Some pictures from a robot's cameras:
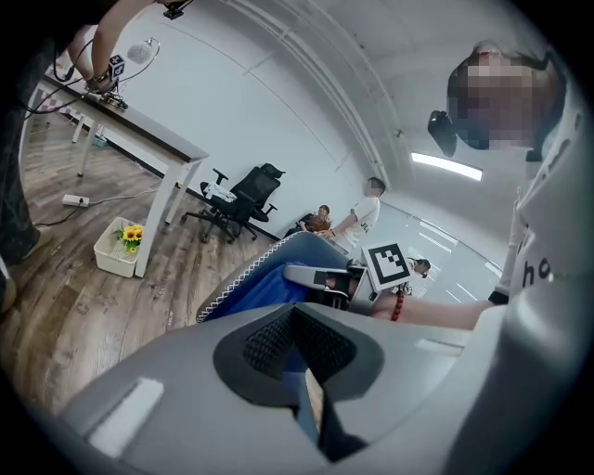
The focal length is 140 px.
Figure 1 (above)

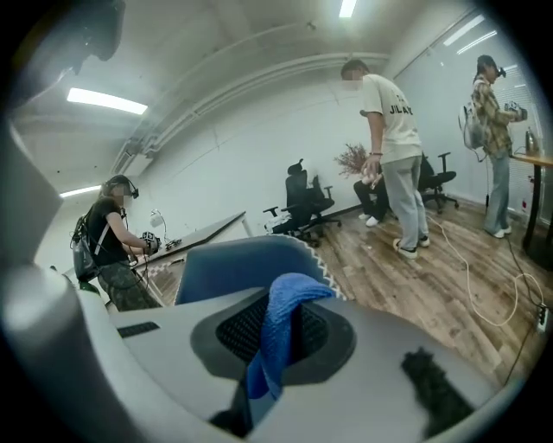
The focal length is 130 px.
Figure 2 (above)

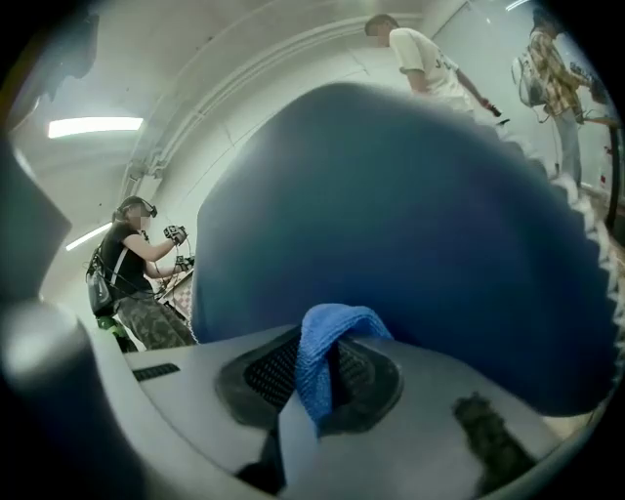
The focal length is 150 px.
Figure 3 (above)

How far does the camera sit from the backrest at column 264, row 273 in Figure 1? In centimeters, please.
23 cm

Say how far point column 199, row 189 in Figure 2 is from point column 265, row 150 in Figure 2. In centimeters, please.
173 cm

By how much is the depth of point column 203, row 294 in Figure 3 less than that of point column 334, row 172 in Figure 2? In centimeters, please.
202 cm

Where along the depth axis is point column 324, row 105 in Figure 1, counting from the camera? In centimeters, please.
213 cm

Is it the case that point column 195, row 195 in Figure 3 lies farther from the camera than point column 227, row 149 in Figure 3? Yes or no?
yes

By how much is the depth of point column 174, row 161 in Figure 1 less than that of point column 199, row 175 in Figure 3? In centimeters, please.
192 cm

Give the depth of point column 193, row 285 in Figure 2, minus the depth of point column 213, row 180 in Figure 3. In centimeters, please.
-214 cm

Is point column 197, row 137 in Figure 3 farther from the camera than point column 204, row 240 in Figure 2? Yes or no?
yes

